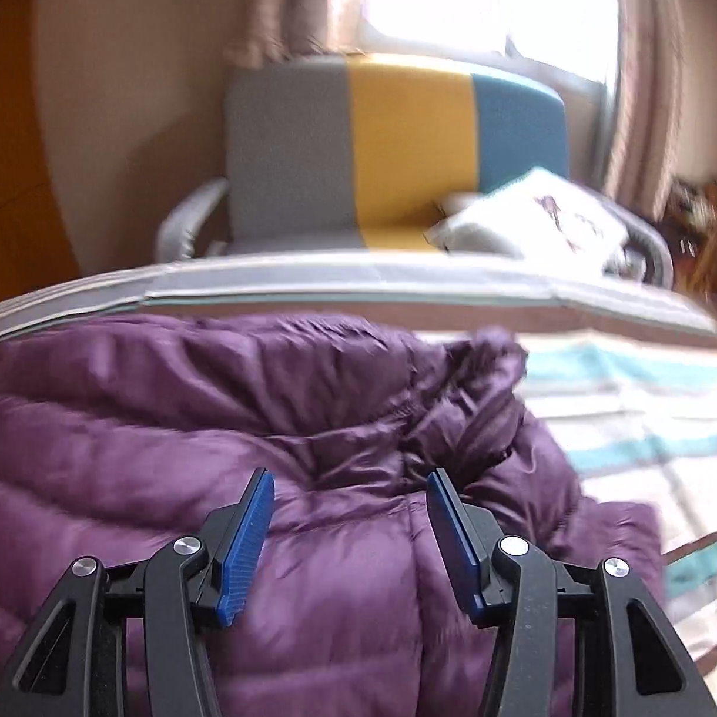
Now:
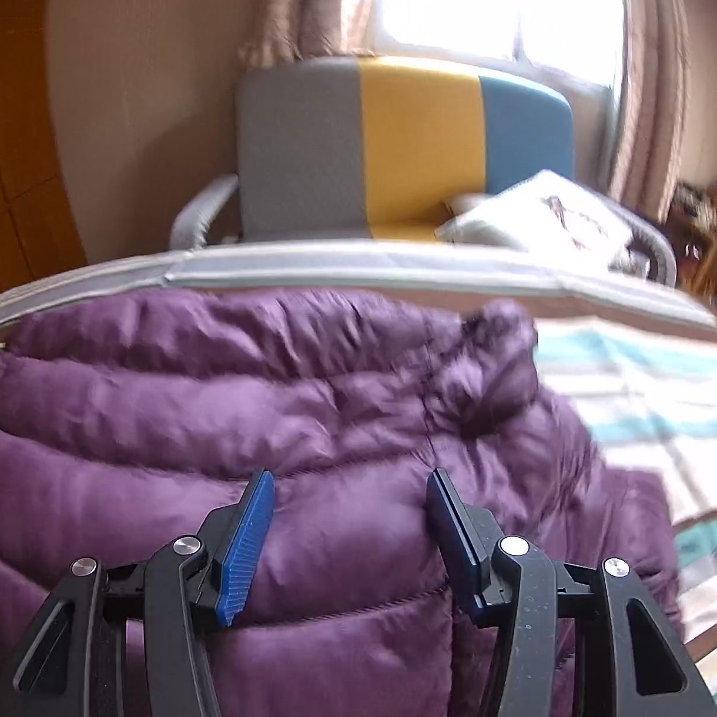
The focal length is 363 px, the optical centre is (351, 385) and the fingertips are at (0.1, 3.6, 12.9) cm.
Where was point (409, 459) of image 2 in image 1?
[387, 519]
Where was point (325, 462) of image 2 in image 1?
[303, 526]
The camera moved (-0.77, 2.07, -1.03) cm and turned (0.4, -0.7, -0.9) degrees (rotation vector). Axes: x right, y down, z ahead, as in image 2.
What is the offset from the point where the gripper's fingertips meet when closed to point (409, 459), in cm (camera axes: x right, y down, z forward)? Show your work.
Match in image 1: (387, 519)
Lens distortion: small
Without the rotation = (387, 519) rotated by (-0.4, 0.7, 0.9) degrees = (389, 523)
Disparity in y = 523 − 459 = 64 px
Pixels from centre = 523 − 385 = 138 px
Depth = (focal length × move down − pixels from centre × move ahead) / disparity = (363 × 2.07 − 138 × (-1.03)) / 64 = (751.41 − (-142.14)) / 64 = 893.55 / 64 = 14.0 cm
Right of the camera = (x − centre x) × depth / focal length = (409 − 351) × 14.0 / 363 = 2.2 cm
Down from the camera = (y − centre y) × depth / focal length = (459 − 385) × 14.0 / 363 = 2.9 cm
Offset = (right, down, depth) − fingertips = (2.2, 2.9, 14.0) − (0.1, 3.6, 12.9) = (2.1, -0.7, 1.1) cm
Between the fingers? maybe
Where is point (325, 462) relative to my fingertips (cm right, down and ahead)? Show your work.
Match in image 1: (303, 526)
Lens distortion: too large to triangulate
Estimated depth ≈ 13.7 cm
Right of the camera = (x − centre x) × depth / focal length = (325 − 351) × 13.7 / 363 = -1.0 cm
Down from the camera = (y − centre y) × depth / focal length = (462 − 385) × 13.7 / 363 = 2.9 cm
Offset = (right, down, depth) − fingertips = (-1.0, 2.9, 13.7) − (0.1, 3.6, 12.9) = (-1.1, -0.7, 0.8) cm
Between the fingers? maybe
